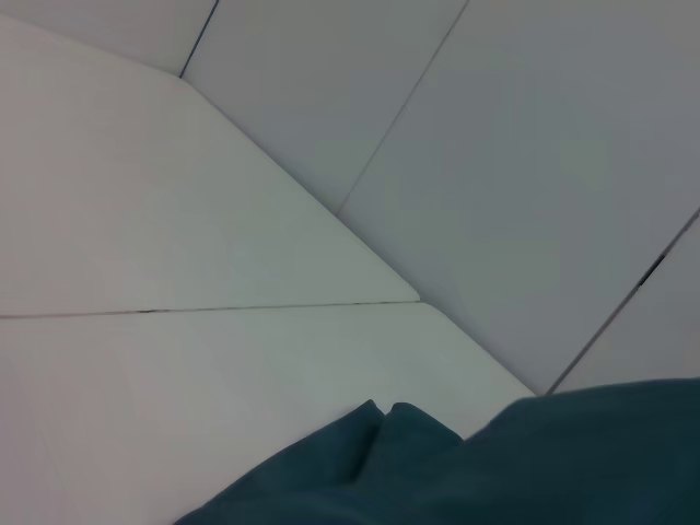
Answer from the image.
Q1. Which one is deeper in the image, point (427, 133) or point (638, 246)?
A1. point (427, 133)

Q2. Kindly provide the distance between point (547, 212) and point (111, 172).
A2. 496 mm

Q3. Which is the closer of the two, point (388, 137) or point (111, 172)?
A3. point (111, 172)

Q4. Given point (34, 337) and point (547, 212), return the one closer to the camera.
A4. point (34, 337)

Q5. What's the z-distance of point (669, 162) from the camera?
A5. 730 mm

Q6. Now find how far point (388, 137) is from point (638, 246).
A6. 358 mm

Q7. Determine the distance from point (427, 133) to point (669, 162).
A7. 300 mm

